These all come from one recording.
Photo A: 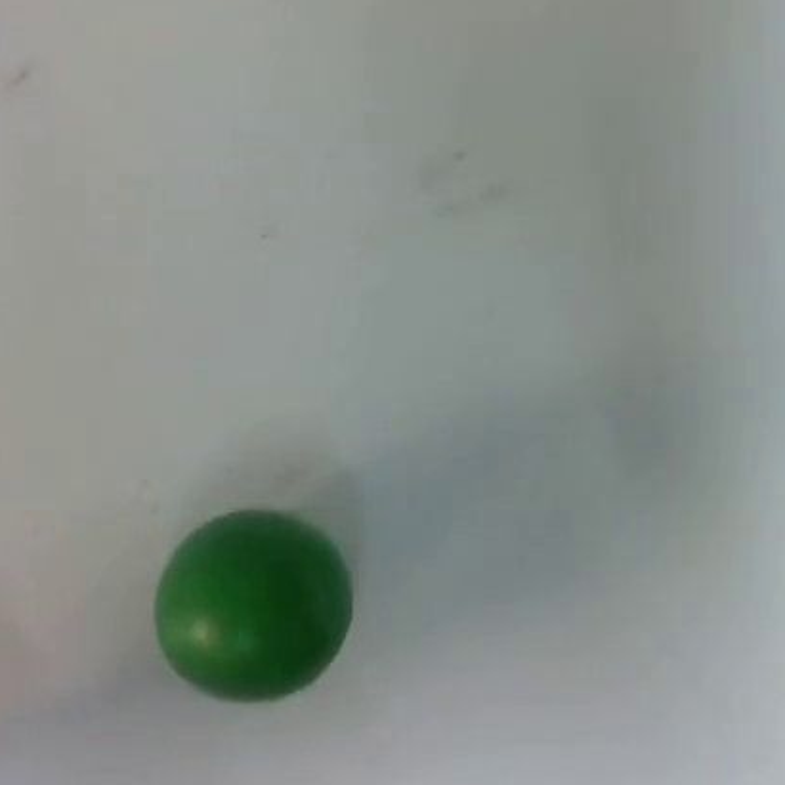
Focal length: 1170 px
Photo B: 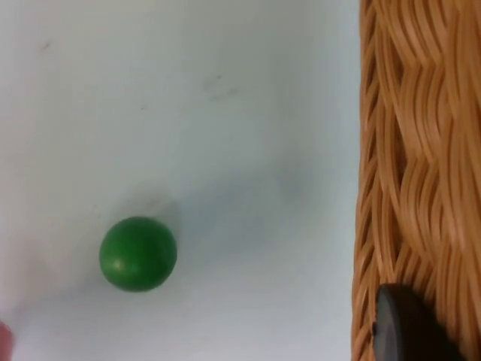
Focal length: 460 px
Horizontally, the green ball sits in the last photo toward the left.
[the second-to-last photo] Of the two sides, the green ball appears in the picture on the left.
